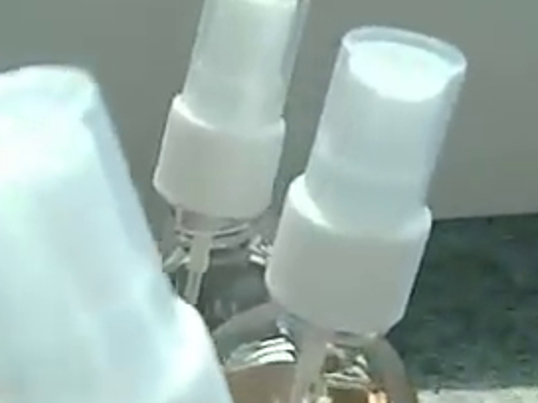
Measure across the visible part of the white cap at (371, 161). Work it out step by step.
Actual size ≈ 4.7 cm
Edge pixels: (327, 329), (406, 32)
Apparent size = sqrt((406 - 327)^2 + (329 - 32)^2) = 307 px
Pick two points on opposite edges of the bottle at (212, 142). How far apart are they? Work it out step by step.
Actual size ≈ 2.2 cm
Edge pixels: (162, 135), (279, 152)
Apparent size = sqrt((279 - 162)^2 + (152 - 135)^2) = 118 px
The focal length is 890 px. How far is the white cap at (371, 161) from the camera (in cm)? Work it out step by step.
Depth = focal length * actual size / apparent size = 890 * 4.7 / 307 = 13.6 cm
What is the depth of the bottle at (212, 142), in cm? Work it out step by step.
Depth = focal length * actual size / apparent size = 890 * 2.2 / 118 = 16.6 cm
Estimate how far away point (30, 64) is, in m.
0.340
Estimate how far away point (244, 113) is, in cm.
15.8
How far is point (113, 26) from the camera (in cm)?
32.9
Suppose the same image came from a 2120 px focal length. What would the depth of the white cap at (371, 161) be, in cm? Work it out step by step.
Depth = focal length * actual size / apparent size = 2120 * 4.7 / 307 = 32.5 cm
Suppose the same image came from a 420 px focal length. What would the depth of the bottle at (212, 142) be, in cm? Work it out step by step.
Depth = focal length * actual size / apparent size = 420 * 2.2 / 118 = 7.8 cm
